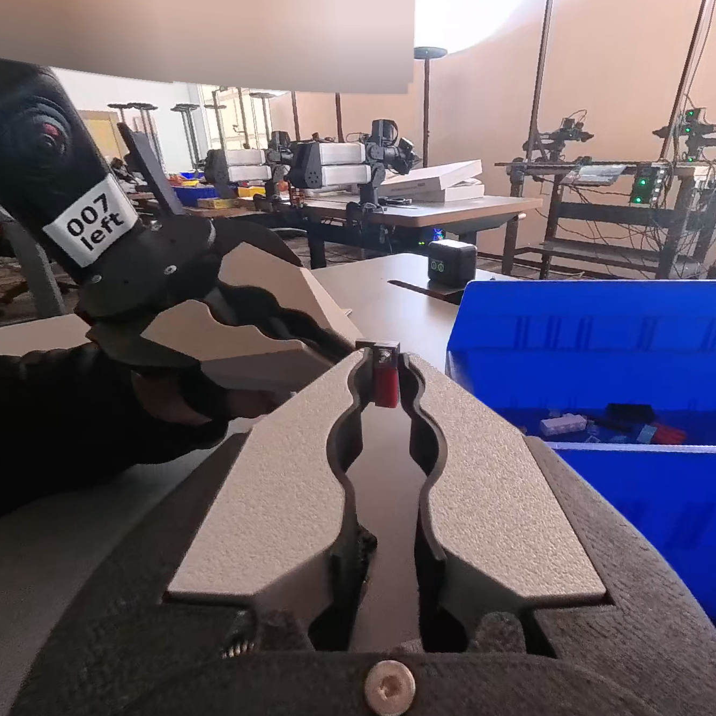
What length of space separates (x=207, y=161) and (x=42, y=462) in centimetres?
177.2

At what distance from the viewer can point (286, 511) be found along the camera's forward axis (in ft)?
0.25

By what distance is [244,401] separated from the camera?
207 mm

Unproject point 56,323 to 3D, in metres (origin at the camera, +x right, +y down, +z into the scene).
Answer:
(-0.383, -0.037, 0.593)

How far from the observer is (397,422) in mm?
336

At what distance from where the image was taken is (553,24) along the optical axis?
3586 mm

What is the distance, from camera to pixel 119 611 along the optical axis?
6.1cm

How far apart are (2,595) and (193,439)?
0.383 feet

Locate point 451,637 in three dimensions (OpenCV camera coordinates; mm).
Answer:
(41, 123, 175)

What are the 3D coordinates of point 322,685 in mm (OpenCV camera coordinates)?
(-4, 39, 48)

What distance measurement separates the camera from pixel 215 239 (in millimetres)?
226

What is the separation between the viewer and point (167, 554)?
69 millimetres

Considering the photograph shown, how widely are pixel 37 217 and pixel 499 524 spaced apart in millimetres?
221

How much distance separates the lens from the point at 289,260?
0.655ft

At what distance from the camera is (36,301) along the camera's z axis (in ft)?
5.98
